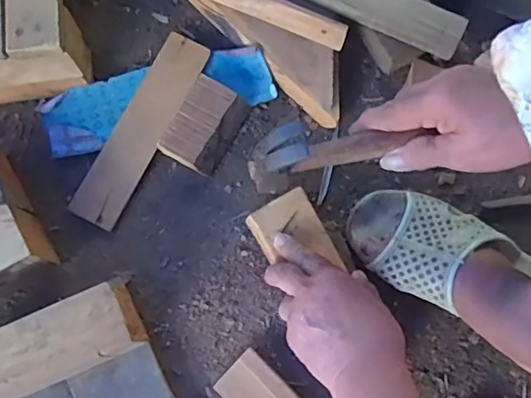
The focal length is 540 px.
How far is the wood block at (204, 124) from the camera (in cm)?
52.5
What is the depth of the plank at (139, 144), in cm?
52.7
